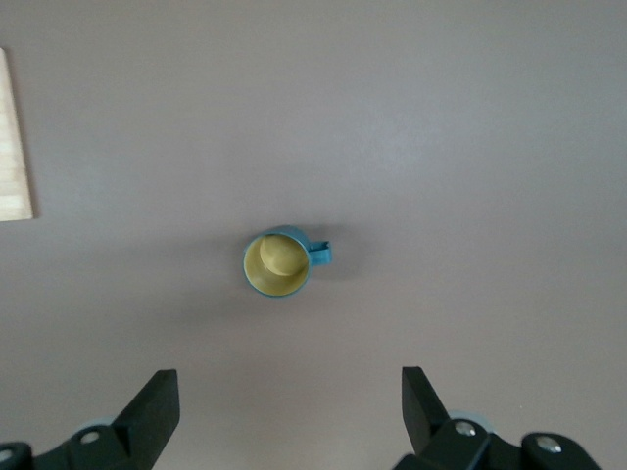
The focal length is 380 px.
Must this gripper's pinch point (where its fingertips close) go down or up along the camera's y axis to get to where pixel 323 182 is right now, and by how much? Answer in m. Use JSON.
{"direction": "up", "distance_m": 0.135}

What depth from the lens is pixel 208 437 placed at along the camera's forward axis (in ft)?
1.93

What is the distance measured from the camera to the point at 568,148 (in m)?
0.51

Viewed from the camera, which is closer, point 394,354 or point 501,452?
point 501,452

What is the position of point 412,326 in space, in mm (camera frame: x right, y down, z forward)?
(141, 131, 550)

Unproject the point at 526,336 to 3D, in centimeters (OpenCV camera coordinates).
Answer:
(30.5, 14.5, 54.5)

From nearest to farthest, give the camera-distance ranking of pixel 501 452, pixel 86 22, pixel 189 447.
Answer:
pixel 501 452
pixel 86 22
pixel 189 447

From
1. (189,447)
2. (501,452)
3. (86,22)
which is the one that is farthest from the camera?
(189,447)

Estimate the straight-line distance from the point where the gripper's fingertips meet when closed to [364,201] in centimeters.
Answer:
38.8

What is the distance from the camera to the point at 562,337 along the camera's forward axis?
0.54 meters

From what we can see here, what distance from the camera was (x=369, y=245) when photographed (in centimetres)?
53.6

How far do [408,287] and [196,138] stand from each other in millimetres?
364

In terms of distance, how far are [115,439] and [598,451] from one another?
0.71 metres

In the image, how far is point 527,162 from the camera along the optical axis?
0.51 metres

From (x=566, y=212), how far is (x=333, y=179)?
32.5 centimetres

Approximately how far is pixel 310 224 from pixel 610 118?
0.42 meters

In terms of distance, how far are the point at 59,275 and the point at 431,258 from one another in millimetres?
549

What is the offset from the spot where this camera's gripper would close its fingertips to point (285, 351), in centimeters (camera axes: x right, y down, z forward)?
(-3.4, 11.1, 40.0)

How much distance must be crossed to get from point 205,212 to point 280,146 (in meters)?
0.14

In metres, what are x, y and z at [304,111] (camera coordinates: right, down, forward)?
(-0.016, -0.170, 0.514)

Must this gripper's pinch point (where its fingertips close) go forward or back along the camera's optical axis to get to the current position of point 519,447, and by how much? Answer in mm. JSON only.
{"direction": "back", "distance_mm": 61}

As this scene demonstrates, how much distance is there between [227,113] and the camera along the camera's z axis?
51.9cm

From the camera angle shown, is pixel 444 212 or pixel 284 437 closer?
pixel 444 212

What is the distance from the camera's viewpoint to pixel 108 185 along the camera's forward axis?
54.0 cm

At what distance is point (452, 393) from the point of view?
0.56 m

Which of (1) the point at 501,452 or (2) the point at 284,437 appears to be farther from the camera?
(2) the point at 284,437

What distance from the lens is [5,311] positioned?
57.4 centimetres
